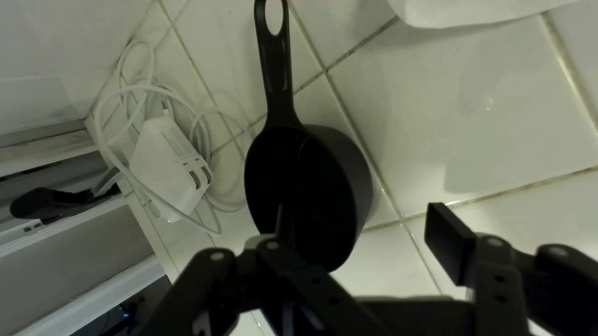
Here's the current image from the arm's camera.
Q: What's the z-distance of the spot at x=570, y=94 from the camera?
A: ~15.1 cm
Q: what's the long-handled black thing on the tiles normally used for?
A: cooking or heating food
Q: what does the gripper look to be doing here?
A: It seems to be reaching down toward the black pan, maybe to pick it up.
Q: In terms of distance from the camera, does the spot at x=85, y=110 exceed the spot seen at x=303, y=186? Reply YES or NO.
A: YES
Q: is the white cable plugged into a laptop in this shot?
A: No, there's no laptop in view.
